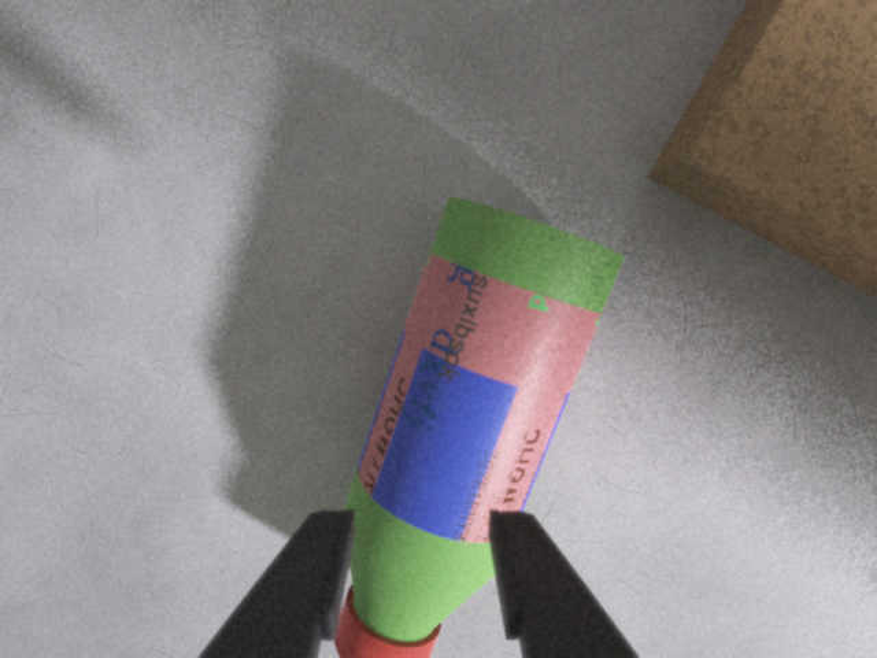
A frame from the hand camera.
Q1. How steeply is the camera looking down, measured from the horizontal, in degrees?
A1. 80 deg.

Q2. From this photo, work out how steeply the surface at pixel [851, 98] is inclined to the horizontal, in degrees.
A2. 0 deg.

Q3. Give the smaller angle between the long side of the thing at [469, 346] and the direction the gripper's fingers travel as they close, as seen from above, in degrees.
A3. 72 deg.

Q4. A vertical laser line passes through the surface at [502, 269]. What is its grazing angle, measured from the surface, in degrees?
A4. 78 deg.

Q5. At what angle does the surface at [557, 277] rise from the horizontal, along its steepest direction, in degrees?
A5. 17 deg.

